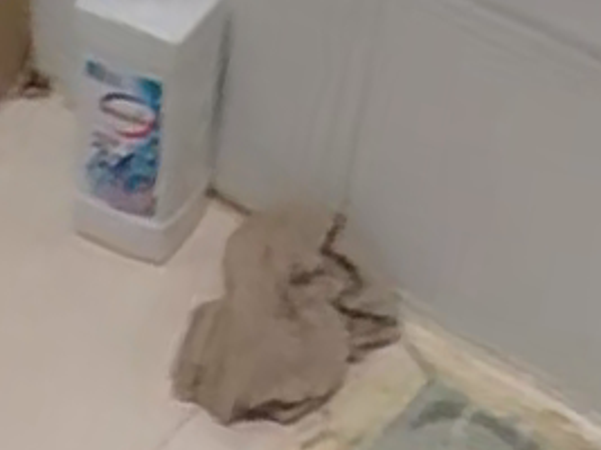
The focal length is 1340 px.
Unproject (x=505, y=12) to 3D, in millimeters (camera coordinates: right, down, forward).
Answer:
(105, -110, 696)

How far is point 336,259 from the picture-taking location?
0.84 metres

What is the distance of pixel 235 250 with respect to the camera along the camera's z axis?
0.86 m

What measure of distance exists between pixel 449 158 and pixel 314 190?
4.66 inches

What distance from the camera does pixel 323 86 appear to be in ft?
2.79

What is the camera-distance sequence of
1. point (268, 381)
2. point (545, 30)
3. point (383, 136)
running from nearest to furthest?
1. point (545, 30)
2. point (268, 381)
3. point (383, 136)

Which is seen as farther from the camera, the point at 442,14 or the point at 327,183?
the point at 327,183

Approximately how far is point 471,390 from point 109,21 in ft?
1.05

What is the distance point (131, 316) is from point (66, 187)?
4.37 inches

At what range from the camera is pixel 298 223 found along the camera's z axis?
85.9 centimetres

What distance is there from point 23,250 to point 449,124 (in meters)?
0.31

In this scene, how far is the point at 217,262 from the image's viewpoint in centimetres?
86.4

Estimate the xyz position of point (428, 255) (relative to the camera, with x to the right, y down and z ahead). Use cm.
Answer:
(8.7, 2.0, 92.5)

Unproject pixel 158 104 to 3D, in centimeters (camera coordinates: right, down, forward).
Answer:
(-8.3, -7.0, 77.8)

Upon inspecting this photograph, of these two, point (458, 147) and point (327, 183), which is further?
point (327, 183)

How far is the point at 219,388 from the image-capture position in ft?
2.52

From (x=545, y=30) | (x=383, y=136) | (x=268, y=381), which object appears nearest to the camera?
(x=545, y=30)

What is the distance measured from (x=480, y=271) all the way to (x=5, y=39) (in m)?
0.37

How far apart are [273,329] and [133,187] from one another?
0.13 m

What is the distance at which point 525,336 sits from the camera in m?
0.91

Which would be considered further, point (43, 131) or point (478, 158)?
point (43, 131)

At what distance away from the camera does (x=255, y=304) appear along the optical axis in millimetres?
831

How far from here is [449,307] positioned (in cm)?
93.3
